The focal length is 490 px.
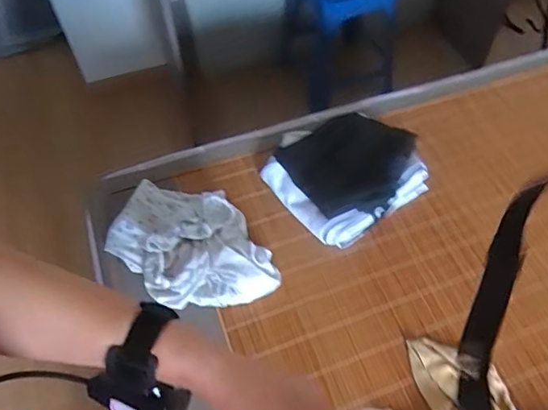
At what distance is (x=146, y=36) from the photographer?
175.5 centimetres

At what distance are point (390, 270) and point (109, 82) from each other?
149.3cm

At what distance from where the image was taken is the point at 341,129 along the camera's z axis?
0.958m

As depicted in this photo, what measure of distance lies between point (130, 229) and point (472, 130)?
75.8 cm

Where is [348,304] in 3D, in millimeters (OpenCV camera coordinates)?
(127, 169, 836)

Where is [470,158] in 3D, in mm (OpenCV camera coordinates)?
(425, -101, 1055)

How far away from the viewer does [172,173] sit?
101.2 centimetres

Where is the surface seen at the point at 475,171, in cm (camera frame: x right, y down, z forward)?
(42.8, -7.2, 103.7)

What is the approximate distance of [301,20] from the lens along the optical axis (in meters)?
1.822

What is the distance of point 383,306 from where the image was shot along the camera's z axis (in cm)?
82.9

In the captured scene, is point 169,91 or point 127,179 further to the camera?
point 169,91

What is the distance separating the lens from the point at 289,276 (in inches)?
34.31

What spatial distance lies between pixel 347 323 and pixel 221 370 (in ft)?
1.681

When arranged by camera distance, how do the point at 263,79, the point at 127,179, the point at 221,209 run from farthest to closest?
the point at 263,79 → the point at 127,179 → the point at 221,209

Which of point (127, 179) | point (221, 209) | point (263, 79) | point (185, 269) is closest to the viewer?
point (185, 269)

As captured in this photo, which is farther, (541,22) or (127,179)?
(541,22)

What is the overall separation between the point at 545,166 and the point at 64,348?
39.86 inches

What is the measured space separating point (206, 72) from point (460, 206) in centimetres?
127.3

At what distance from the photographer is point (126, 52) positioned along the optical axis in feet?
6.070

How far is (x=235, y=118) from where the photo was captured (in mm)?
2028

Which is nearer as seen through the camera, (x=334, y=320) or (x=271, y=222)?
(x=334, y=320)

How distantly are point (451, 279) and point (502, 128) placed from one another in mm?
443

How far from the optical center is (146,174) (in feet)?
3.316
